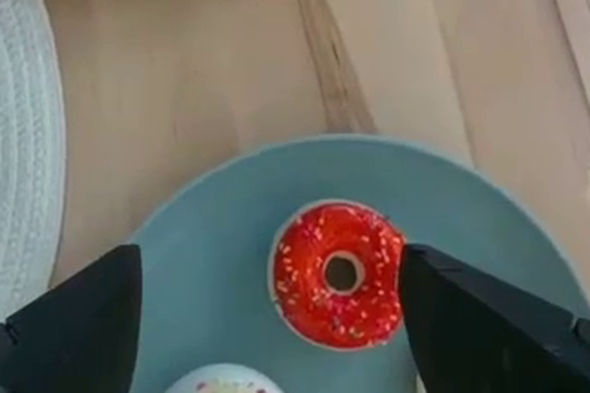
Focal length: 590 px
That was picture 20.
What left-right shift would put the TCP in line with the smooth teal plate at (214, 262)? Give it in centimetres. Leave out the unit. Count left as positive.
1.5
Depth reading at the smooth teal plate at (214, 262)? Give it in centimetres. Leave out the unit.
20.1
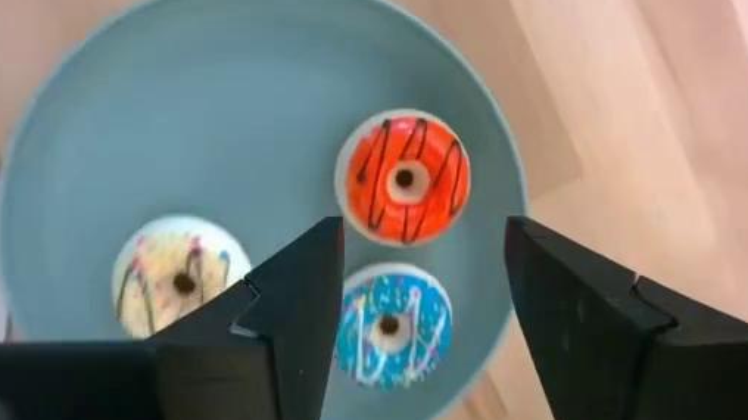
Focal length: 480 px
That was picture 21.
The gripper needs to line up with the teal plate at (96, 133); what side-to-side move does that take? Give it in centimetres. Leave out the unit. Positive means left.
11.5
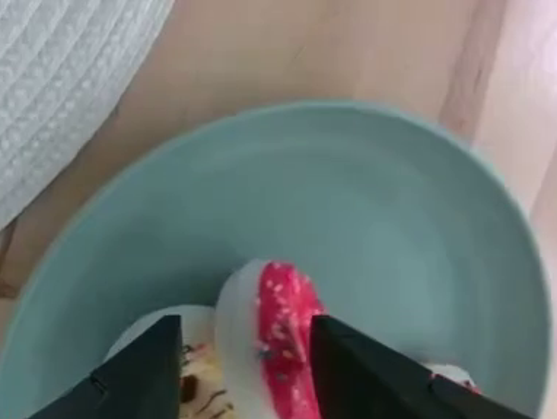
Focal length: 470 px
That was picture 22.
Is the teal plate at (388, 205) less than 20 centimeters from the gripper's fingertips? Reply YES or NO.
YES.
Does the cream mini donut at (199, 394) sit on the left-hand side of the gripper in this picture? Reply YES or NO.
YES.
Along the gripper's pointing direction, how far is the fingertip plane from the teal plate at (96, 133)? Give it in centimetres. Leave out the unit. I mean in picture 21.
6.7
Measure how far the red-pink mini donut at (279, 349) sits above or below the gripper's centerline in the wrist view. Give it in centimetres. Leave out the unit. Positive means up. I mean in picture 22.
-0.2
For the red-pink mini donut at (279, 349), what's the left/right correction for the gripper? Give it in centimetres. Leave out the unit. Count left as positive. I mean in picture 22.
-0.6
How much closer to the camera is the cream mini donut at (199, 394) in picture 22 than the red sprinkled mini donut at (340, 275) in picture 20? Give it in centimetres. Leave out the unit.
6.7
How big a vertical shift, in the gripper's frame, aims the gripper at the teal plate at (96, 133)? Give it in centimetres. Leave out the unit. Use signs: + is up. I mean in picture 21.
0.6
